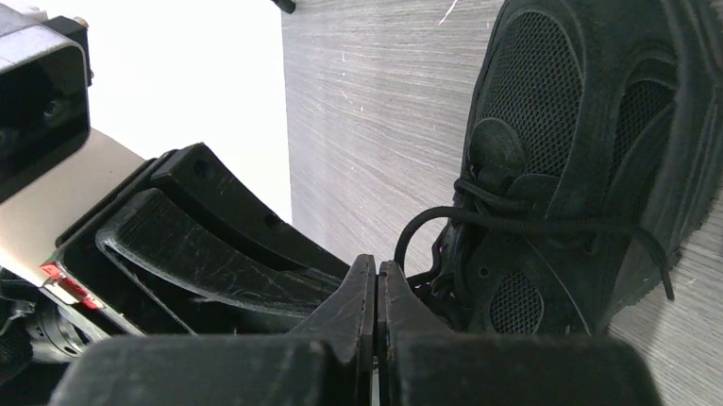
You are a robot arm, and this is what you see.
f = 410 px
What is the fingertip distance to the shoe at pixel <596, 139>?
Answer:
0.085 m
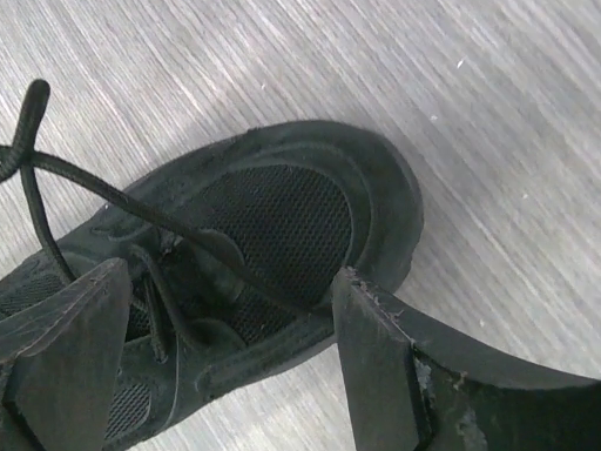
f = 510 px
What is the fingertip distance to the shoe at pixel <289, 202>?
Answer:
0.036 m
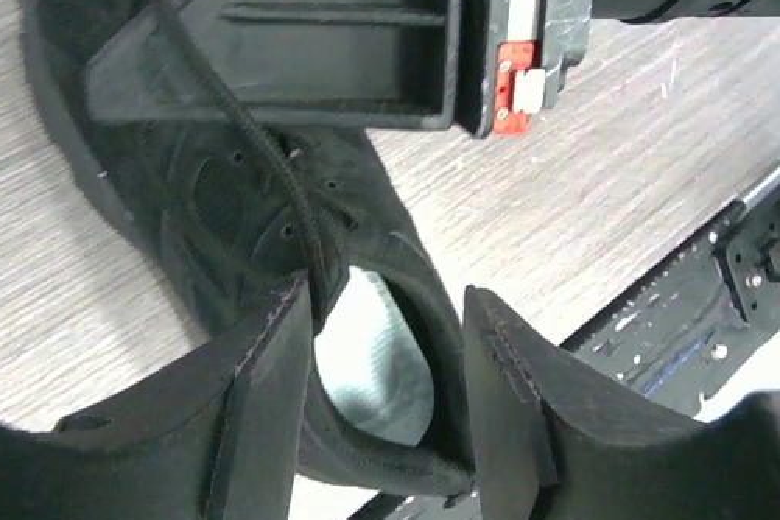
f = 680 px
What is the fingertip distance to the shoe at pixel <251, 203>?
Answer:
0.084 m
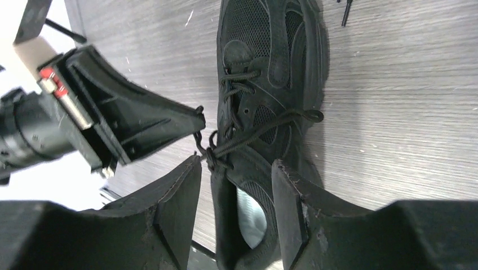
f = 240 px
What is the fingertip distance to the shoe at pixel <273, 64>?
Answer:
0.083 m
